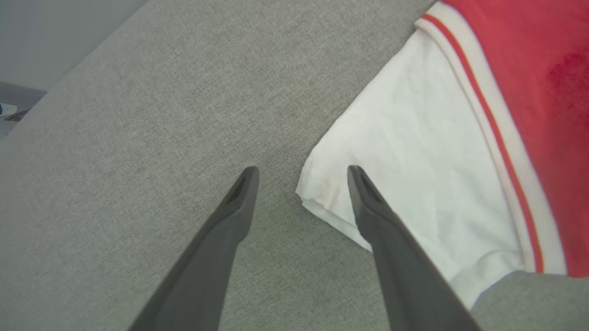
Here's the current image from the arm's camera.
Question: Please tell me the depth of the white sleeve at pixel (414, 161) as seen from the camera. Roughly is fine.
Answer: Depth: 13 centimeters.

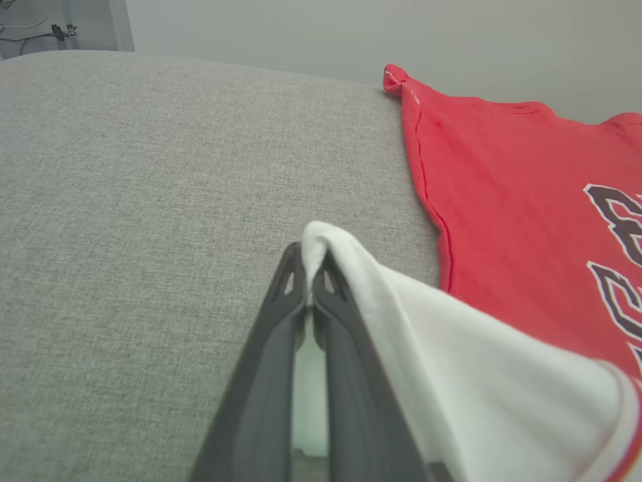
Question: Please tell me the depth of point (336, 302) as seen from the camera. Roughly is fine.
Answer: Depth: 8 centimeters.

